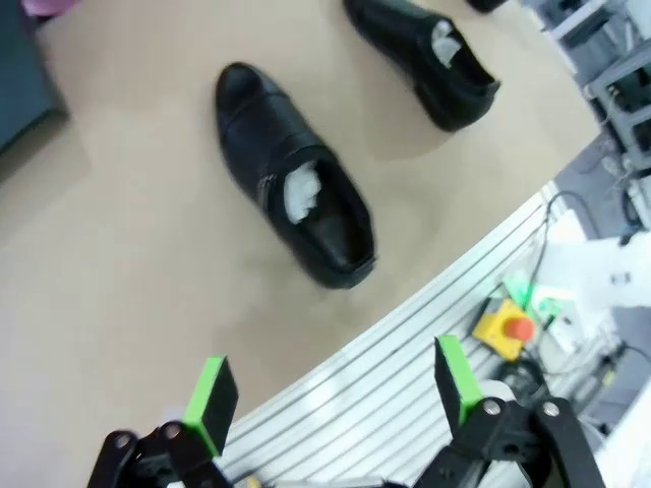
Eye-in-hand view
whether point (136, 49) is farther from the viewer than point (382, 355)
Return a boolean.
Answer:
false
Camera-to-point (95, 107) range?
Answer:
I'd say 358 millimeters.
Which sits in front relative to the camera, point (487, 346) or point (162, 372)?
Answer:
point (162, 372)
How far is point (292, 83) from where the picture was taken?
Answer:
Point (292, 83) sits about 411 millimeters away.
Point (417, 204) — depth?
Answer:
Roughly 430 millimeters.
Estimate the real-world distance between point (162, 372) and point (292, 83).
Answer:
Roughly 361 millimeters.
